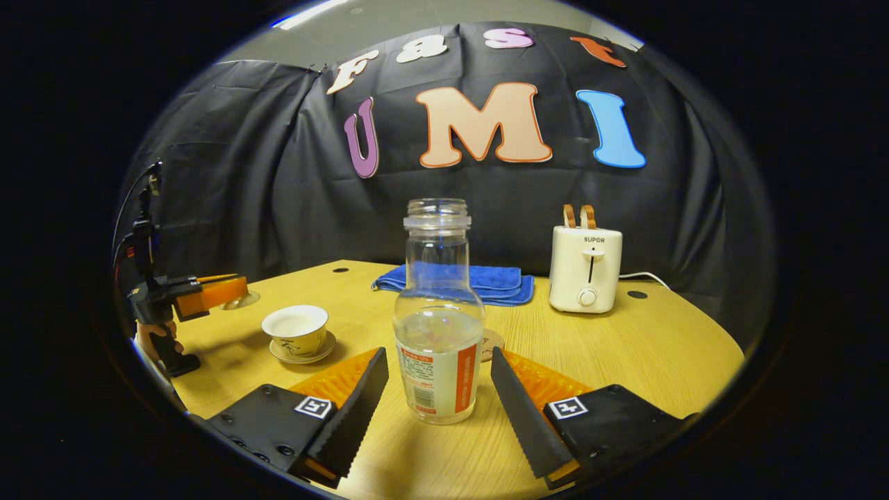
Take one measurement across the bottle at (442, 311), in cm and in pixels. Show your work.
True span ≈ 4.6 cm
Opposite edges: (394, 311), (484, 311)
Span in the image = 484 - 394 = 90 px
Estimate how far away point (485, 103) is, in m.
0.433
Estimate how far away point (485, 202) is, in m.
0.516
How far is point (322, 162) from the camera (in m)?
0.612
